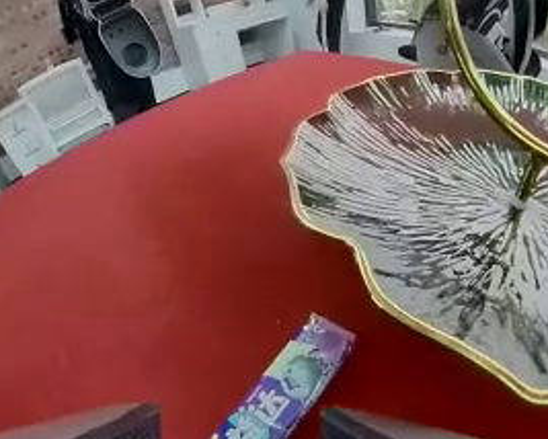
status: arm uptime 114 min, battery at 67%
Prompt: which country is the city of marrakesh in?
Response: morocco

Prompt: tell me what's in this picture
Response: a purple packet lies on a red surface next to a gold-rimmed, leaf-shaped plate, with white furniture in the background.

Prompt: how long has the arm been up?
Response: the arm has been up for 114 minutes.

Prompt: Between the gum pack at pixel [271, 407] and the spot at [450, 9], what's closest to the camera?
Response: gum pack at pixel [271, 407]

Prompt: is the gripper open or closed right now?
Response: it's open

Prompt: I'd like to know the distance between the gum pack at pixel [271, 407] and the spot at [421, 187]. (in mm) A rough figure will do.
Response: 140

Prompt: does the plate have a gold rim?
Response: yes, it does

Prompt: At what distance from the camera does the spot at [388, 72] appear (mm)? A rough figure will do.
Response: 392

